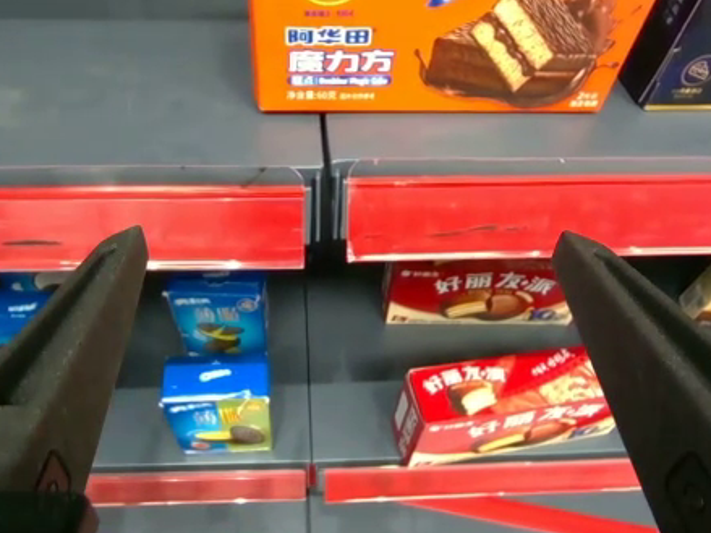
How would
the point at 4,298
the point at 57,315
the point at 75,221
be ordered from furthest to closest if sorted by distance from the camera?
the point at 4,298 > the point at 75,221 > the point at 57,315

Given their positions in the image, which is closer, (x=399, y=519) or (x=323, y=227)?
(x=323, y=227)

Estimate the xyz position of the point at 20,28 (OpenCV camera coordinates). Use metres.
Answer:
(-0.203, -0.144, 0.304)

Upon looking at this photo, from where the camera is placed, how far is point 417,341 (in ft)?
2.144

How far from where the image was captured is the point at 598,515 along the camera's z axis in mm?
625

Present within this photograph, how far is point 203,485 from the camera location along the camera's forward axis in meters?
0.554

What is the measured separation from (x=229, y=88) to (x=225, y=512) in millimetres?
478

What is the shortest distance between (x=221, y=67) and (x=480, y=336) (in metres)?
0.479

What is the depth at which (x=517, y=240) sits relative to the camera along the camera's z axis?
258 mm

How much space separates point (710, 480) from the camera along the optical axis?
0.258ft

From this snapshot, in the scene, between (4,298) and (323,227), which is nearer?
(323,227)

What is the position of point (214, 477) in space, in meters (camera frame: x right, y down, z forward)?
(-0.150, 0.223, 0.552)

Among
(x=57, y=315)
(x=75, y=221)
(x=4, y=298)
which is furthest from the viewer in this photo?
(x=4, y=298)

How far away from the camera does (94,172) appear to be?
0.761 feet

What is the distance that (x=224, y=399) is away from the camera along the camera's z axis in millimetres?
465

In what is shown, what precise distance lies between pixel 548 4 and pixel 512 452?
47.3cm

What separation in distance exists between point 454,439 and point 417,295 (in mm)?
175

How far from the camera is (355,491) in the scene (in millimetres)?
575

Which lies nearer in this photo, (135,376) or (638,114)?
(638,114)

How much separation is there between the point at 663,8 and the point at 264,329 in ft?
1.466

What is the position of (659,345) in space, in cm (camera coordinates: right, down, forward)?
(5.1, 1.3, 9.2)

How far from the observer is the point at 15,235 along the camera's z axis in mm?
230

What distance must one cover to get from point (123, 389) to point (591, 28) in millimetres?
558
